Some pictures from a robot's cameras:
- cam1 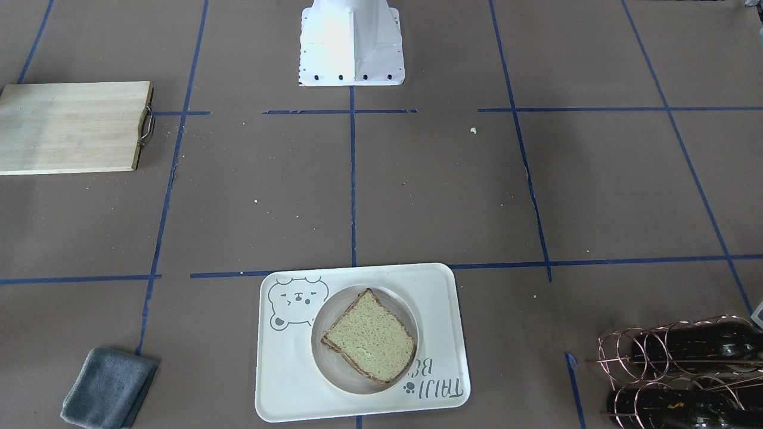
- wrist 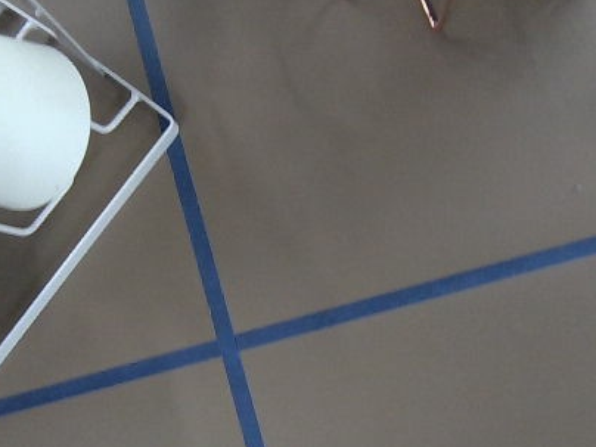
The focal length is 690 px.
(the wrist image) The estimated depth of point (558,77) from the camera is 385 mm.
